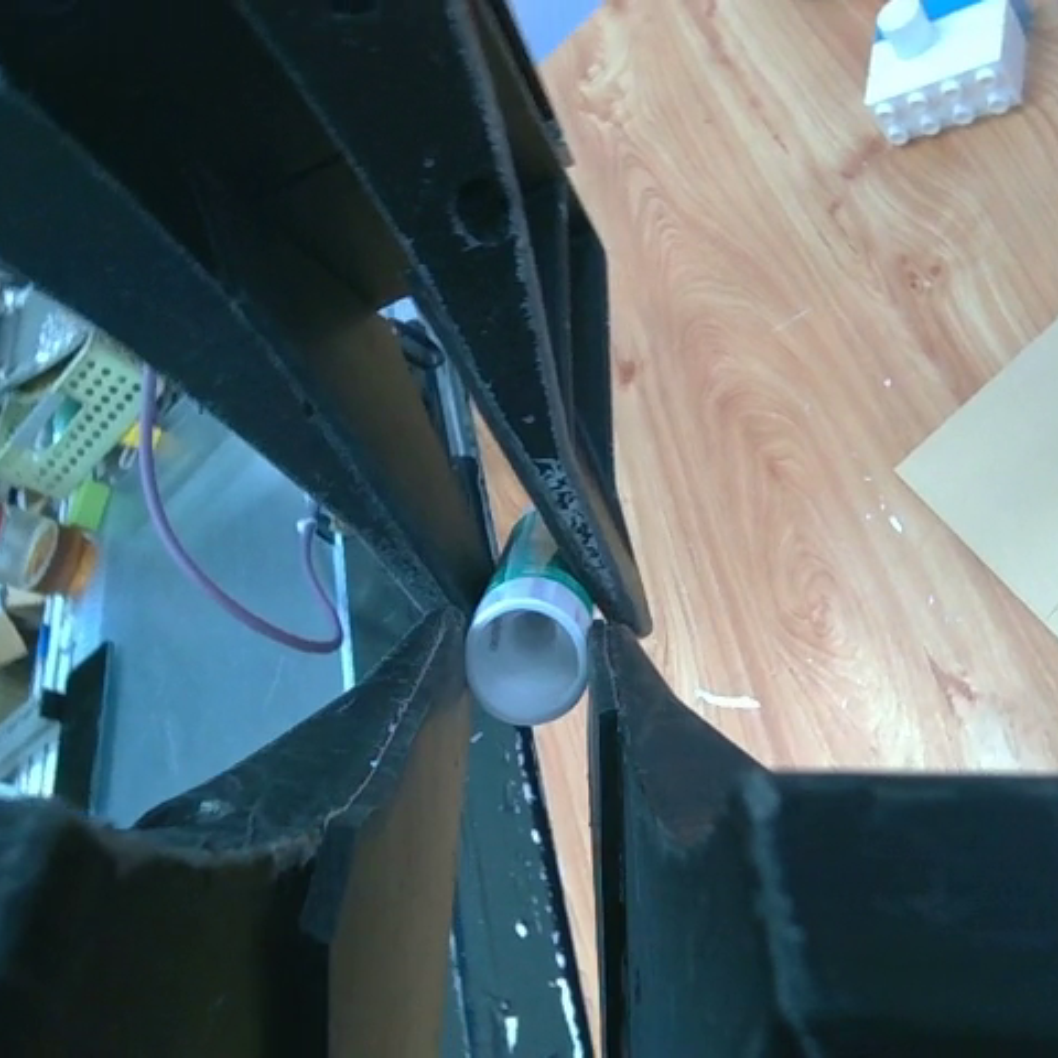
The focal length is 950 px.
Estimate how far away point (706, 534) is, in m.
0.466
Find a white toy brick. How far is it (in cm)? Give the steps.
Location: (948, 65)
Opposite edges: (869, 72), (1023, 72)
Span in the image = 1023 - 869 = 154 px
Physical span ~ 7.0 cm
Depth = focal length * physical span / span in the image = 950 * 7.0 / 154 = 43.2 cm
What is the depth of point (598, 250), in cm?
18.2
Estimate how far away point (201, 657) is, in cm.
74.2
